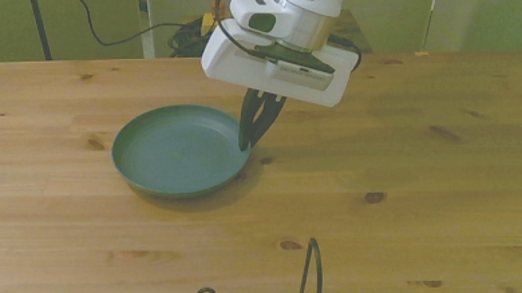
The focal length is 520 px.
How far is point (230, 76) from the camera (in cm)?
66.5
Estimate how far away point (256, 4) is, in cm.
64.0
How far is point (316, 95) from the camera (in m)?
0.70
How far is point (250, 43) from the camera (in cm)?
64.5
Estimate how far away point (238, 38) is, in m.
0.63
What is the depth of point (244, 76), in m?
0.67
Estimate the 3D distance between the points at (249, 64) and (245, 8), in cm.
7.4
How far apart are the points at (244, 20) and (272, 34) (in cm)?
3.9
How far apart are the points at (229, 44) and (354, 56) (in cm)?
18.1
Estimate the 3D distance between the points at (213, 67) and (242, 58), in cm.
3.9
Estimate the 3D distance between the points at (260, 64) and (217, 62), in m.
0.06
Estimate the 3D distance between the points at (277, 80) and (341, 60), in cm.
8.9
